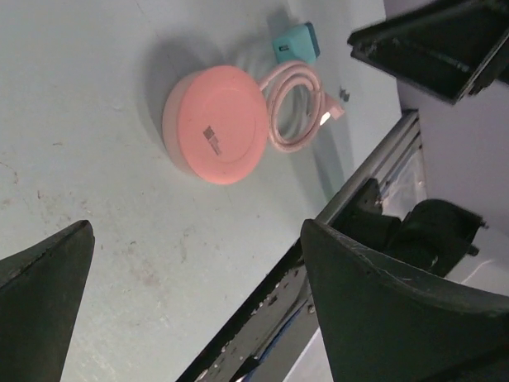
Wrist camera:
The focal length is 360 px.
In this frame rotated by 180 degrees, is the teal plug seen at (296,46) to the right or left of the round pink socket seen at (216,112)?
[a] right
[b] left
[b]
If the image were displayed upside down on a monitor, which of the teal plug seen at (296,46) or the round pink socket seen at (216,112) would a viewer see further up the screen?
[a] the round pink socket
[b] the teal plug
[a]
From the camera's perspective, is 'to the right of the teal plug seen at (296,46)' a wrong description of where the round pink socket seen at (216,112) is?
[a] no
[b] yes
[b]
